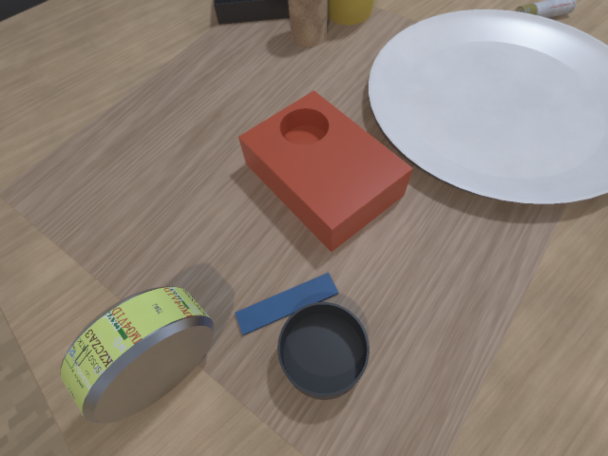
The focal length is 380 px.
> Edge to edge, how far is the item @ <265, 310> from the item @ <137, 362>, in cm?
2.4 centimetres
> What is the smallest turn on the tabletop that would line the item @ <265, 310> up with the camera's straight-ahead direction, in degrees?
71°
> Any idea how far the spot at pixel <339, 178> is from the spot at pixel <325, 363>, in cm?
13.9 centimetres
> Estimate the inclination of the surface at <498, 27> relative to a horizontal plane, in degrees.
22°
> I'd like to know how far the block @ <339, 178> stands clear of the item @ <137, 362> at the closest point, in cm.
10.4 centimetres
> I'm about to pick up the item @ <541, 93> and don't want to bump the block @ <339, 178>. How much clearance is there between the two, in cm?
1.9 centimetres
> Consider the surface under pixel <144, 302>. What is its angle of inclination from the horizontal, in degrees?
32°
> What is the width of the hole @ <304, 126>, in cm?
4.3 centimetres
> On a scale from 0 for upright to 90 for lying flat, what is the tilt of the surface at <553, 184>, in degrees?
70°
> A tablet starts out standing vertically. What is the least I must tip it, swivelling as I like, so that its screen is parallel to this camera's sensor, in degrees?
60°
